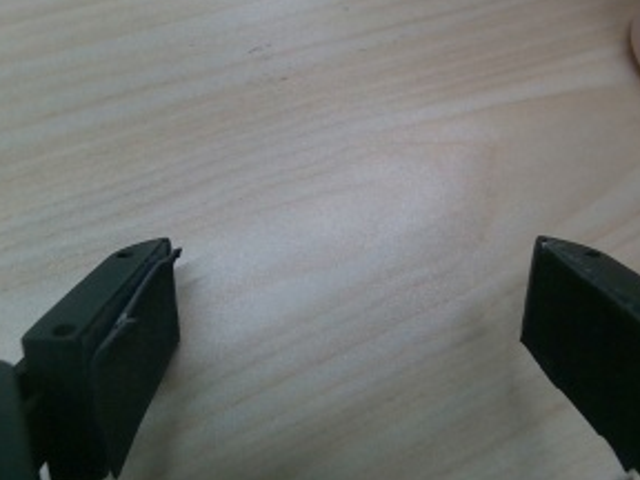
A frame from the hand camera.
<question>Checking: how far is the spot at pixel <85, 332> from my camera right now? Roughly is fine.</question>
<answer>6 cm</answer>
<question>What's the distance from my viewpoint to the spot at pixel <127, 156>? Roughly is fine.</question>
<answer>11 cm</answer>
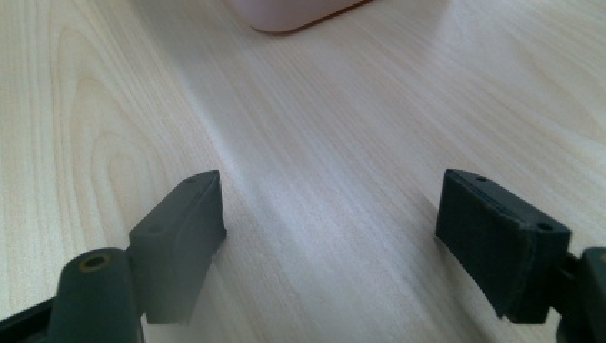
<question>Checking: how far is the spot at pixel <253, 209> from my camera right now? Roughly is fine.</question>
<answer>11 cm</answer>
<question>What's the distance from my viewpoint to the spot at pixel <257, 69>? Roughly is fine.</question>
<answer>14 cm</answer>
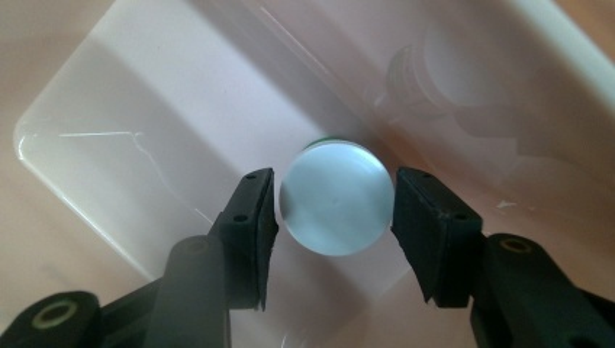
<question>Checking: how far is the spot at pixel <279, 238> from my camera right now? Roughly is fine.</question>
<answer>17 cm</answer>
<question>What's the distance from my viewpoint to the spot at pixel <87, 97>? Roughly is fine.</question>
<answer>16 cm</answer>
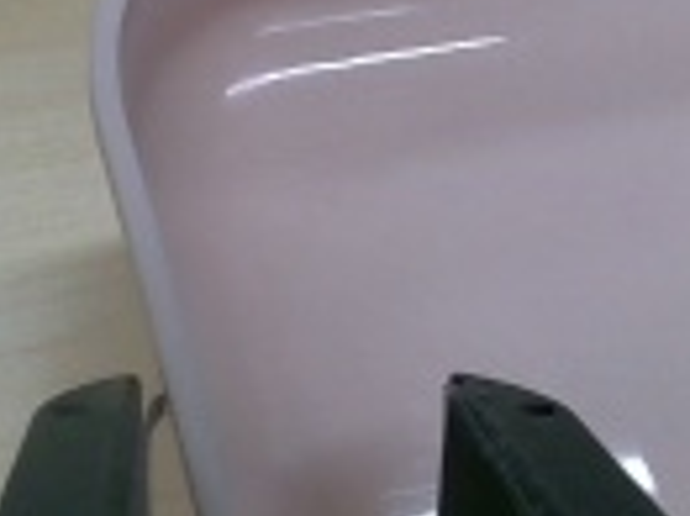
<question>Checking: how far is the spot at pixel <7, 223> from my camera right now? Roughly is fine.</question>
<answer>20 cm</answer>
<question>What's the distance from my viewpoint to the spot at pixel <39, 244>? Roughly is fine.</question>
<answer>20 cm</answer>
